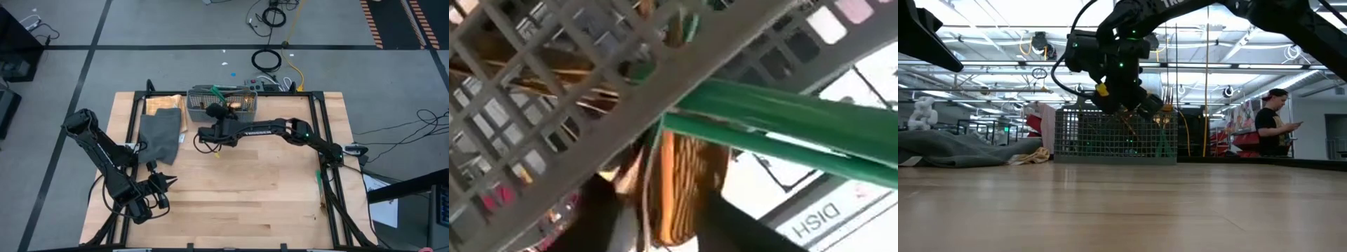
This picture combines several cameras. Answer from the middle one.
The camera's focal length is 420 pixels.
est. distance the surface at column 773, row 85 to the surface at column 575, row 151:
4 in.
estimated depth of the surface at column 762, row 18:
3 in.
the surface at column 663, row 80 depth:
3 in.
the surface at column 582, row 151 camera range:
4 in.
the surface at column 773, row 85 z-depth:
7 in.
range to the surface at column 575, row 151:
4 in.
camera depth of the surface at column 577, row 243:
3 in.
